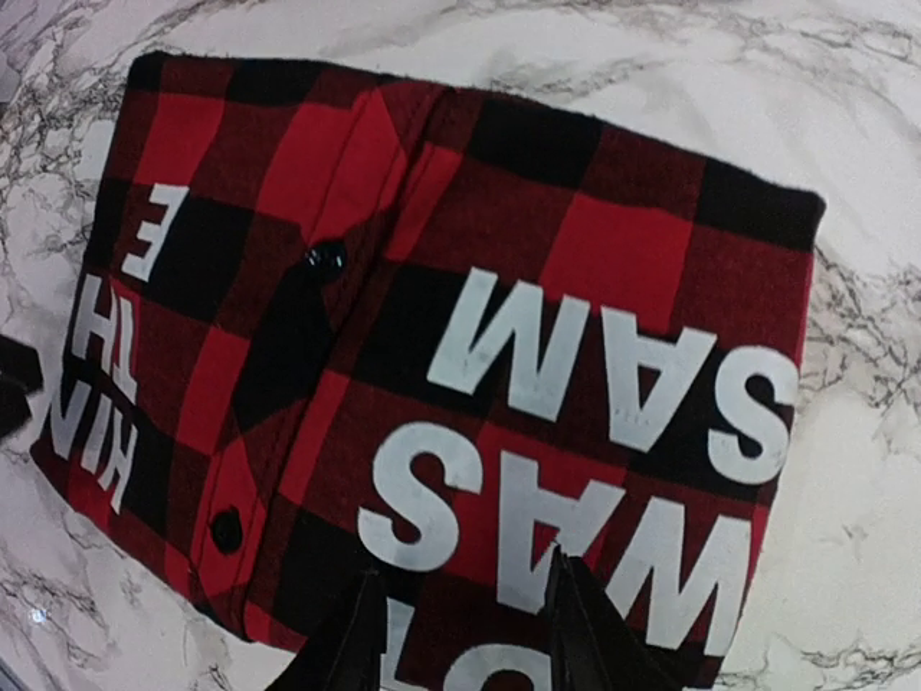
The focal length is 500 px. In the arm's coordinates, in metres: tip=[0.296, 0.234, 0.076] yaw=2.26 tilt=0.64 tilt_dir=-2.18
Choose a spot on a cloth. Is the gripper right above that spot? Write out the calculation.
Cloth: pixel (426, 331)
Going straight down, the gripper lands at: (469, 566)
Gap right in the image ≈ -0.013 m
Gap up in the image ≈ 0.060 m
Image right, in the arm's axes = (cos(yaw), sin(yaw)) = (cos(2.26), sin(2.26)) = (-0.636, 0.772)
Image up, in the arm's axes = (-sin(yaw), cos(yaw)) = (-0.772, -0.636)
Move = gap right × image right + gap up × image up = -0.013 × (-0.636, 0.772) + 0.060 × (-0.772, -0.636) = (-0.038, -0.048) m
New position = tip + move = (0.296, 0.234) + (-0.038, -0.048) = (0.258, 0.186) m
Length of the move = √((-0.038)² + (-0.048)²) = 0.061 m
Lined up (within 0.02 m)? 0.061 ≥ 0.02, so no
